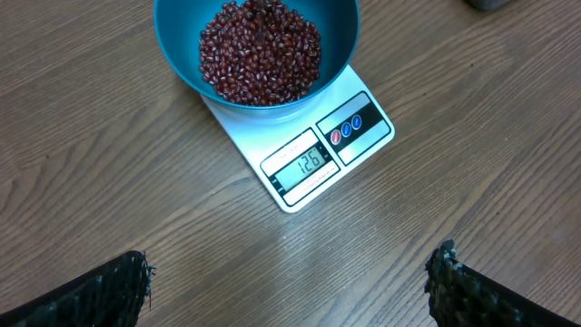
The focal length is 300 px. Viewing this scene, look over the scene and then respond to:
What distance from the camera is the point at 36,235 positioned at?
288 millimetres

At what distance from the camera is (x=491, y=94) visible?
35.6 cm

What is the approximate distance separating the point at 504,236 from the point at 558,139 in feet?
0.469

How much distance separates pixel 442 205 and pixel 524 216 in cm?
9.8

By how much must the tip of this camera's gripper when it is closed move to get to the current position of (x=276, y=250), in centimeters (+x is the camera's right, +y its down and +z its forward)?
(-1.5, 5.4, 20.9)

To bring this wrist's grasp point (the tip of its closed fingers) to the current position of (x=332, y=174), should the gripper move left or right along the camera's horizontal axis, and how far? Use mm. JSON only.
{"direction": "right", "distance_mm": 43}

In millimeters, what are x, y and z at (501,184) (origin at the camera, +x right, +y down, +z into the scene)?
(242, 23, 337)

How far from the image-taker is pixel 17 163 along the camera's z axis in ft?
0.980

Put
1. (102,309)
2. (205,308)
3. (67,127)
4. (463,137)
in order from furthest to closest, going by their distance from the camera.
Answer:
(463,137)
(67,127)
(205,308)
(102,309)

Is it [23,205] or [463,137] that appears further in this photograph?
[463,137]

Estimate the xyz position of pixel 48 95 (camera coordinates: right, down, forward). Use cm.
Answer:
(-26.3, -7.4, 31.5)

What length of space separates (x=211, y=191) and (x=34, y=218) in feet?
0.577

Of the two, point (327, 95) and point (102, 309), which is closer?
point (102, 309)

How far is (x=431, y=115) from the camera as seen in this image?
345mm

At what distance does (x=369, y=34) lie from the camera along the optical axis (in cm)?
35.7

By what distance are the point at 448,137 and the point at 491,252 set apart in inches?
5.31

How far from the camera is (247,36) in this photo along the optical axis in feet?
0.931

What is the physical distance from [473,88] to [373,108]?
141 mm

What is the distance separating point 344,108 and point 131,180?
0.236 meters

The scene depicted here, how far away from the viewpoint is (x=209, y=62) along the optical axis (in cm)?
28.2

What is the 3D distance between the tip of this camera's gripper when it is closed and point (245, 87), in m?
0.213

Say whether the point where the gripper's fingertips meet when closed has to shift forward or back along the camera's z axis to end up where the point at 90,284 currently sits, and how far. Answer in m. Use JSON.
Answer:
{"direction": "back", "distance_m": 0.025}

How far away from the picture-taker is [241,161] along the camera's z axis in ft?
1.043

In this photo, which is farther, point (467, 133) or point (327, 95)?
point (467, 133)

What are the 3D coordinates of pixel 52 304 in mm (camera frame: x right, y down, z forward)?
(-50, 29, 61)

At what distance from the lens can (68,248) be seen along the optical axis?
28.8 centimetres

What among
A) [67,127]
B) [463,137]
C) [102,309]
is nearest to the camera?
[102,309]
